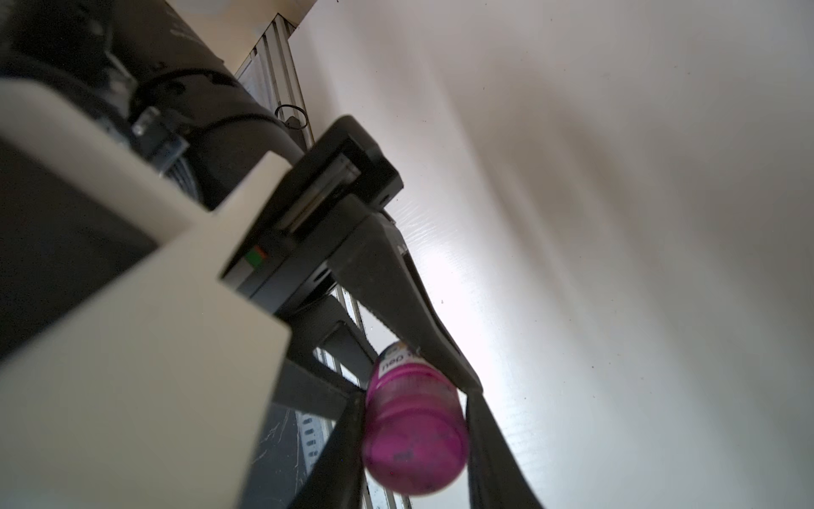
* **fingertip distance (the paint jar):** 12mm
